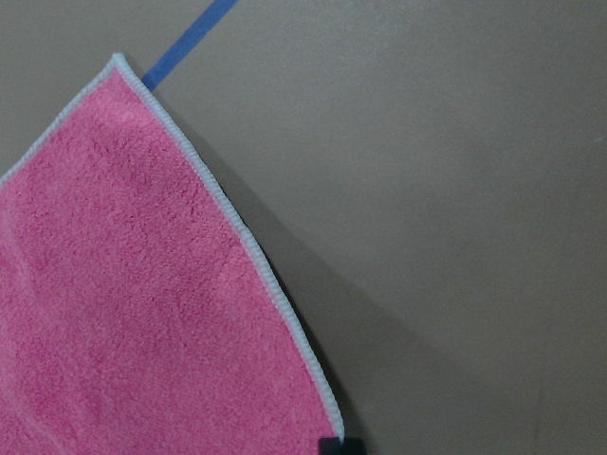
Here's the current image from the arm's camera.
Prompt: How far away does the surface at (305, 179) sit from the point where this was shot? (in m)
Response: Roughly 0.204 meters from the viewpoint.

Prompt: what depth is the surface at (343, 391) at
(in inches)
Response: Its depth is about 7.7 inches.

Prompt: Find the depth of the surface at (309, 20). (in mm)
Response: The depth is 207 millimeters.

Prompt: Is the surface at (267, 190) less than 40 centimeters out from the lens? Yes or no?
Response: yes

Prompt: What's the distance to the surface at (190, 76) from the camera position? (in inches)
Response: The camera is 8.8 inches from the surface at (190, 76).

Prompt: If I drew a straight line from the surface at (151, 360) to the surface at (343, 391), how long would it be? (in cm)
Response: I get 9.7 centimeters.

